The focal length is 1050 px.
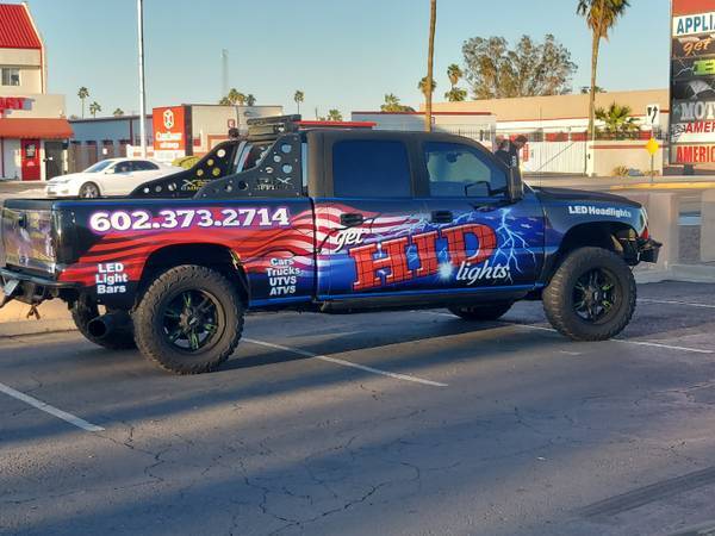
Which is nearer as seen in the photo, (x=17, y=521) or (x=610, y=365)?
(x=17, y=521)

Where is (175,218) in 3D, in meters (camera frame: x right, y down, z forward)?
(-1.46, -0.40, 8.41)

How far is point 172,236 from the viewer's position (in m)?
8.41

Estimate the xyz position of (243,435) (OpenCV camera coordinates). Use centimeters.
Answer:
(-75, 110, 689)

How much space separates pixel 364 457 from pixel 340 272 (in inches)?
113

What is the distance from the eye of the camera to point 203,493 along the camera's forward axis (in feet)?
18.6

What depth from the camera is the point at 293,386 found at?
27.4ft

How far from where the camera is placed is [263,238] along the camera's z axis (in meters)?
8.71

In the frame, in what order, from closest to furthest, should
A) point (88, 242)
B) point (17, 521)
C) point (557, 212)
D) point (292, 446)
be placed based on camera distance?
point (17, 521) → point (292, 446) → point (88, 242) → point (557, 212)

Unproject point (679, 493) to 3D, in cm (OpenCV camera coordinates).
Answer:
(174, 122, 565)

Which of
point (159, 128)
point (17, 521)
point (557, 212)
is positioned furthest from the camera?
point (159, 128)

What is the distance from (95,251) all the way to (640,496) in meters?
4.59

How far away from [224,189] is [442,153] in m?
2.14

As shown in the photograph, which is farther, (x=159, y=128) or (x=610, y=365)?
(x=159, y=128)

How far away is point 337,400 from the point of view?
25.8 feet

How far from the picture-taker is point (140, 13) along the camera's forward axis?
3834 cm

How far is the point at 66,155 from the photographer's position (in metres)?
60.2

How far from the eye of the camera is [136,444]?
666cm

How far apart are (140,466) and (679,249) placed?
45.2 feet

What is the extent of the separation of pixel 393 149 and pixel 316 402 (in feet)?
8.92

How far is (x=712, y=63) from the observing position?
52875 mm

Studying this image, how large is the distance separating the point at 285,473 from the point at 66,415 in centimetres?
214
